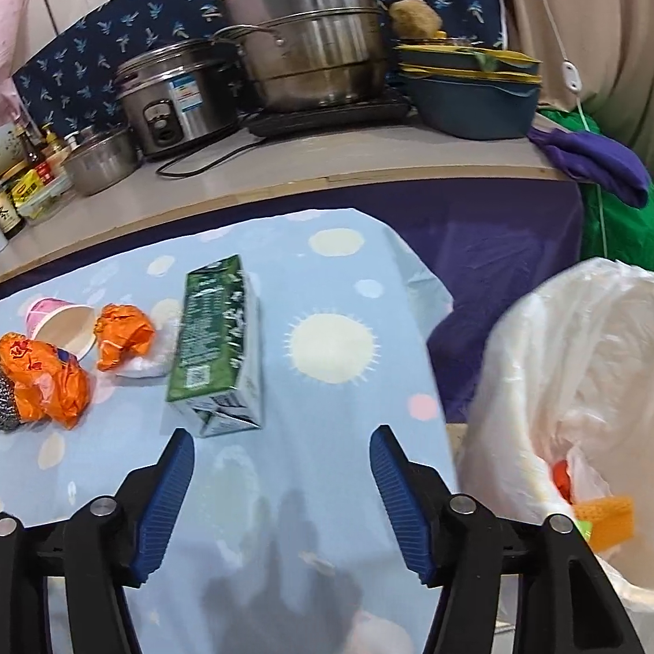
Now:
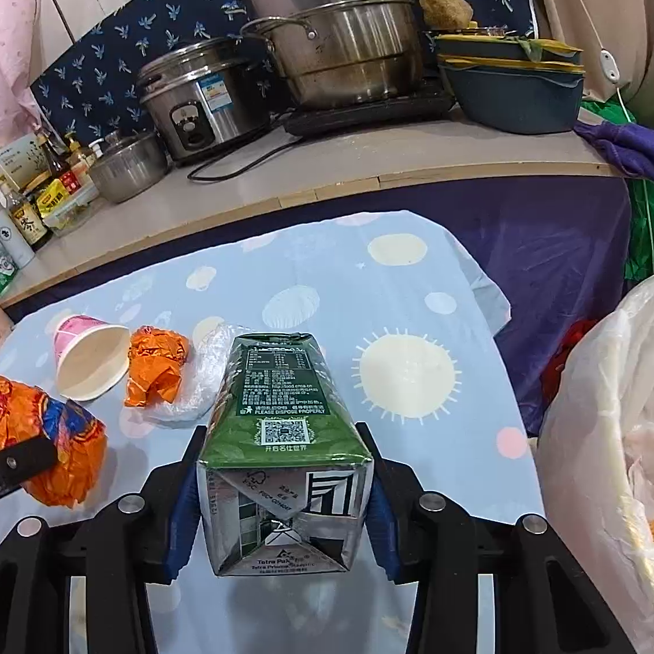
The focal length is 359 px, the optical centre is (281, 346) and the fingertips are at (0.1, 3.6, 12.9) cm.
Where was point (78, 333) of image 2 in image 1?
[49, 311]
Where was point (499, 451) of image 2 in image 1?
[410, 414]
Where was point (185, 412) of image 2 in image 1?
[151, 368]
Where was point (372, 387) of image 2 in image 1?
[299, 357]
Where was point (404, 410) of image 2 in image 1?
[325, 376]
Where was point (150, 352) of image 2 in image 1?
[122, 319]
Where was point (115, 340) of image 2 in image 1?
[83, 319]
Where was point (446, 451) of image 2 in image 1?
[360, 412]
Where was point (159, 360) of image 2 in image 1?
[134, 320]
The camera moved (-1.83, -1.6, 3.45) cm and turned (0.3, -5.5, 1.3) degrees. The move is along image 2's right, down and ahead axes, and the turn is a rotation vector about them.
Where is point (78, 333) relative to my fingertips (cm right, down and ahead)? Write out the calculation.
Match in image 1: (49, 311)
Lens distortion: too large to triangulate
Estimated depth ≈ 27.3 cm
Right of the camera ≈ -17.5 cm
Down from the camera ≈ -1.2 cm
From the fingertips = (right, down, depth) - fingertips = (-17.5, -1.2, 27.3) - (0.1, 3.6, 12.9) = (-17.6, -4.8, 14.4) cm
Would the fingertips close on that exact spot? no
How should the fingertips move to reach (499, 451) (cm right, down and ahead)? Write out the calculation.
Match in image 1: (410, 414)
Lens distortion: too large to triangulate
Estimated depth ≈ 15.9 cm
Right of the camera ≈ 11.5 cm
Down from the camera ≈ 5.5 cm
From the fingertips = (right, down, depth) - fingertips = (11.5, 5.5, 15.9) - (0.1, 3.6, 12.9) = (11.4, 1.9, 3.0) cm
Would the fingertips close on that exact spot? no
